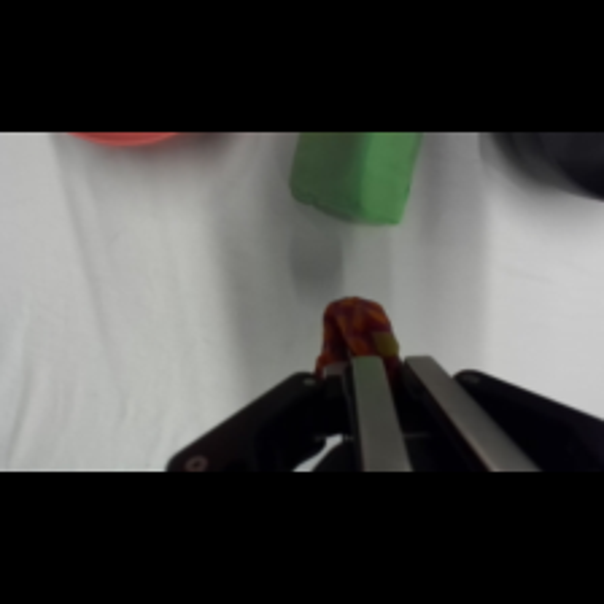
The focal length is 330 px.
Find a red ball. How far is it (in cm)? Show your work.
Position in the image: (354, 324)
Endpoints: (324, 337), (392, 337)
Apparent size = 392 - 324 = 68 px
Real size: about 2.9 cm
Distance from the camera = focal length * real size / apparent size = 330 * 2.9 / 68 = 14.1 cm
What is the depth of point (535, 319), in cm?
32.0
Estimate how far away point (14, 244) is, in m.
0.282
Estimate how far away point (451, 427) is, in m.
0.083
